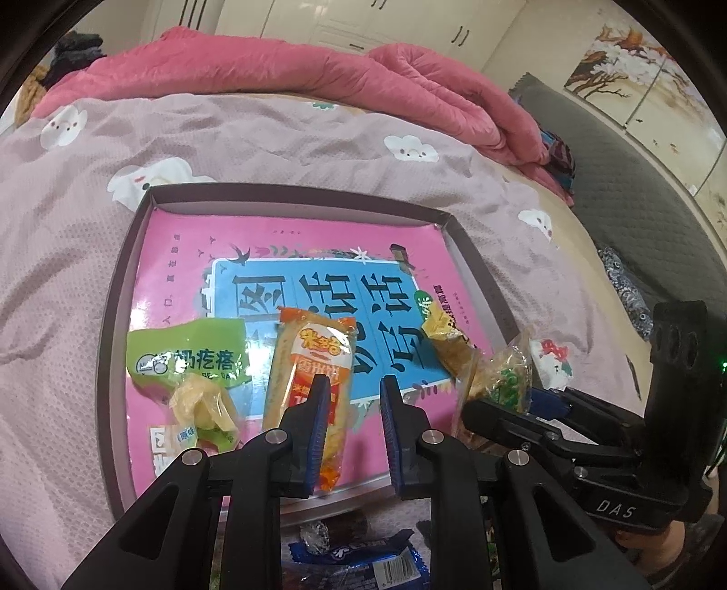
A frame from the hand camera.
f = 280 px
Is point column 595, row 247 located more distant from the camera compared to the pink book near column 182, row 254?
yes
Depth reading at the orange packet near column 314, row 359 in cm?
about 14.4 centimetres
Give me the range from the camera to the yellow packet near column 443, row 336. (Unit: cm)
about 18.4 centimetres
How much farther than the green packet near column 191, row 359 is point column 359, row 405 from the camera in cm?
about 3.7 centimetres
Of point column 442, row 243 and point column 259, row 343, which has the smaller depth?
point column 259, row 343
